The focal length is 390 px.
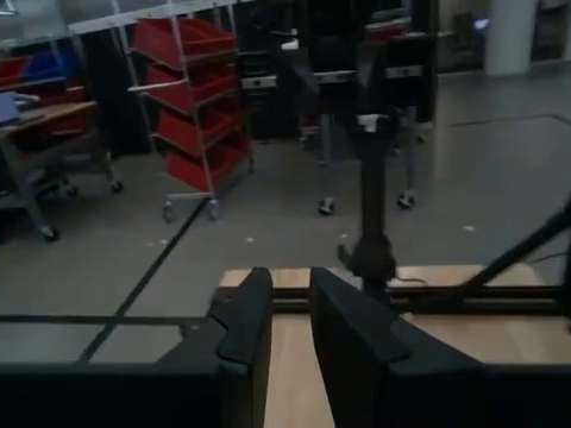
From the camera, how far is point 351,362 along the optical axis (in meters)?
0.07

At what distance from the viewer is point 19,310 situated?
2363 millimetres

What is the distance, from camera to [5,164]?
340.7 cm

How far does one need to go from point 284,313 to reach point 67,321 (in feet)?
6.21

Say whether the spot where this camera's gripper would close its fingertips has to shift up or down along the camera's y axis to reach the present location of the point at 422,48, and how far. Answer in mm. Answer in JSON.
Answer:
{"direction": "up", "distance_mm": 178}

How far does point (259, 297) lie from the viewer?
3.29 inches

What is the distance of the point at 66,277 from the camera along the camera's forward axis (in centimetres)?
267.9

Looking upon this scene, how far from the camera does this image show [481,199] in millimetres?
3007

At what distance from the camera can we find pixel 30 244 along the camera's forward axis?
10.759 feet

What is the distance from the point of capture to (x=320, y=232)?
2.84 m

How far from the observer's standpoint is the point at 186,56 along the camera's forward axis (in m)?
2.90

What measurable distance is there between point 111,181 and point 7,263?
5.128 feet

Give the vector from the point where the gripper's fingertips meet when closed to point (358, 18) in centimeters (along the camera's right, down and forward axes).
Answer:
(6.6, -20.5, 25.9)

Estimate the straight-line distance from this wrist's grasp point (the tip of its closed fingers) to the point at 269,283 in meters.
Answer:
0.02

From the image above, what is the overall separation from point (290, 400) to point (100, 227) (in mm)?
3245

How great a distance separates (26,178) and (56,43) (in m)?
2.67

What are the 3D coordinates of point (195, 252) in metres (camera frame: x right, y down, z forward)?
(-0.661, 0.284, 2.789)

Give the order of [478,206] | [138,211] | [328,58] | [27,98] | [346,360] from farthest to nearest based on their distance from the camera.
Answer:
1. [27,98]
2. [138,211]
3. [478,206]
4. [328,58]
5. [346,360]

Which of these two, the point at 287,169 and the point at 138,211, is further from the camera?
the point at 287,169

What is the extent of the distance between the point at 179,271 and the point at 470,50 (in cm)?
561.1

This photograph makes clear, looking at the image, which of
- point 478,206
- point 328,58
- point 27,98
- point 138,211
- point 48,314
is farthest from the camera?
point 27,98

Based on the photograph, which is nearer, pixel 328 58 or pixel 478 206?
pixel 328 58

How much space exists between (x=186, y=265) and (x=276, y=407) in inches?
82.46

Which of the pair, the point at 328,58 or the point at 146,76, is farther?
the point at 146,76

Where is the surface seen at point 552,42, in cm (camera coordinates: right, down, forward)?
(388.1, -250.5, 585.9)

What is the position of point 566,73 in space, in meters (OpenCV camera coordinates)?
(4.280, -2.150, 6.143)

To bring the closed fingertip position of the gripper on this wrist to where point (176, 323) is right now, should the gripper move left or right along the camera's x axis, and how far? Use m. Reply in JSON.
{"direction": "left", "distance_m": 0.603}
